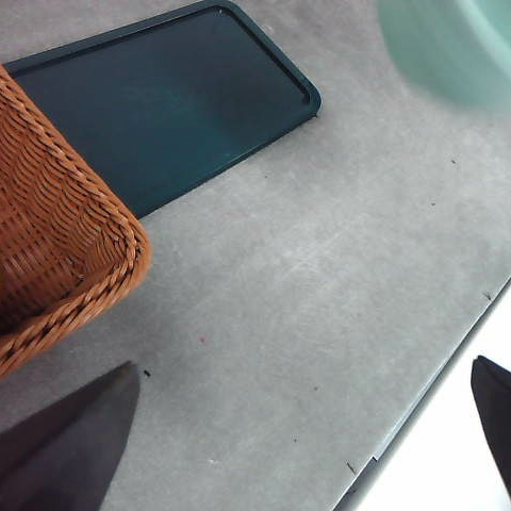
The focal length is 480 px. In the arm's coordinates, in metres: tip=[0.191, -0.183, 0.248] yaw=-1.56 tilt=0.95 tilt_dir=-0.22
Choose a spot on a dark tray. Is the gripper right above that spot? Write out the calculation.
Dark tray: at (167, 98)
Where the gripper would land: (197, 483)
Offset right in the image ≈ -0.066 m
Offset up in the image ≈ 0.305 m
Image right, in the arm's axes = (cos(yaw), sin(yaw)) = (cos(-1.56), sin(-1.56)) = (0.011, -1.000)
Image up, in the arm's axes = (-sin(yaw), cos(yaw)) = (1.000, 0.011)
Move = offset right × image right + offset up × image up = -0.066 × (0.011, -1.000) + 0.305 × (1.000, 0.011) = (0.304, 0.069) m
Target = tip + move = (0.191, -0.183) + (0.304, 0.069) = (0.495, -0.114) m
Distance to move = √(0.304² + 0.069²) = 0.312 m
Lined up (within 0.02 m)? 0.312 ≥ 0.02, so no
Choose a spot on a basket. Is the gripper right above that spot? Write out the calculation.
Basket: at (70, 244)
Where the gripper would land: (197, 483)
Offset right in the image ≈ -0.105 m
Offset up in the image ≈ 0.138 m
Image right, in the arm's axes = (cos(yaw), sin(yaw)) = (cos(-1.56), sin(-1.56)) = (0.011, -1.000)
Image up, in the arm's axes = (-sin(yaw), cos(yaw)) = (1.000, 0.011)
Move = offset right × image right + offset up × image up = -0.105 × (0.011, -1.000) + 0.138 × (1.000, 0.011) = (0.137, 0.107) m
Target = tip + move = (0.191, -0.183) + (0.137, 0.107) = (0.328, -0.076) m
Distance to move = √(0.137² + 0.107²) = 0.174 m
Lined up (within 0.02 m)? 0.174 ≥ 0.02, so no
